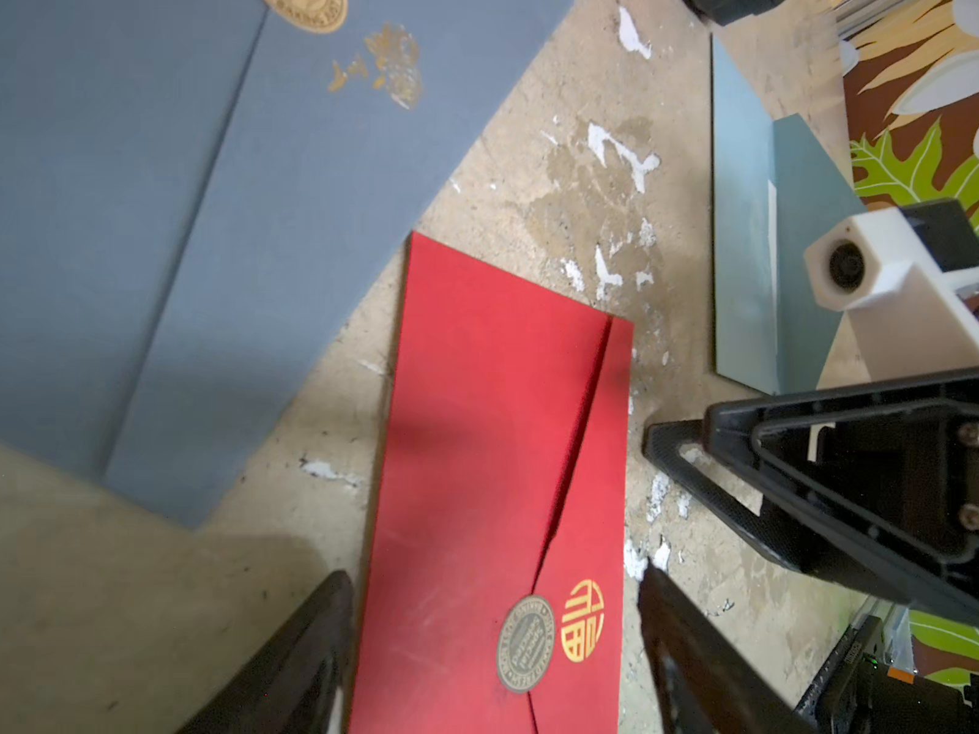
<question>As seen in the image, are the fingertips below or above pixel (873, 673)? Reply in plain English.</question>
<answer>In the image, the fingertips are above pixel (873, 673).</answer>
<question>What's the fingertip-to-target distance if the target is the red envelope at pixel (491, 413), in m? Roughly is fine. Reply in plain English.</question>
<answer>Measured from the fingertips, the red envelope at pixel (491, 413) is 0.05 m away.</answer>
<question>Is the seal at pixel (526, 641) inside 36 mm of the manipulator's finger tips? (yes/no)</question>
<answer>no</answer>
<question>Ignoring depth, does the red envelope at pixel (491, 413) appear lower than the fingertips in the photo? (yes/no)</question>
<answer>No.</answer>
